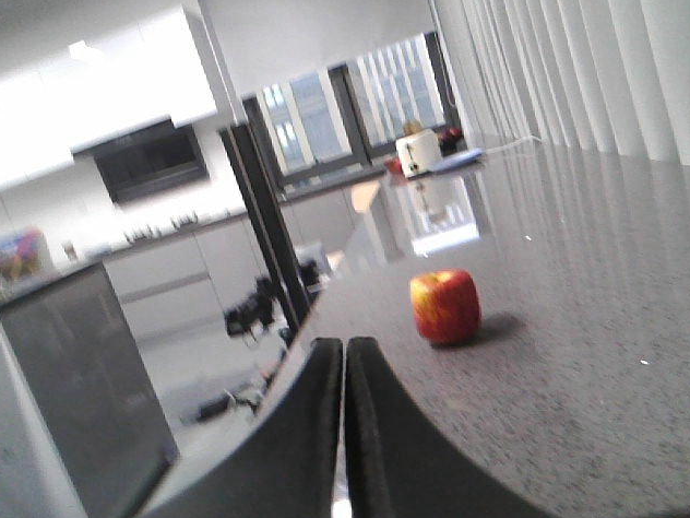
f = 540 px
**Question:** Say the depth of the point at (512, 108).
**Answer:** It's 231.2 centimeters away.

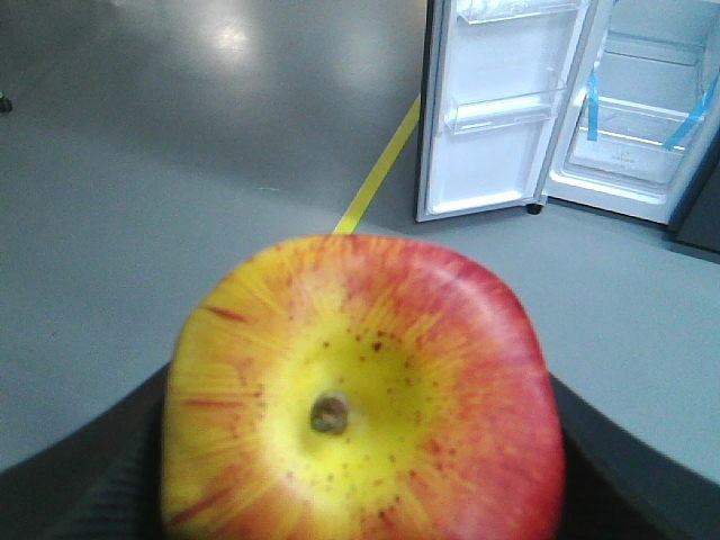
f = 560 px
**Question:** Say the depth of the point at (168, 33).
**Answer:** It's 261.9 centimeters away.

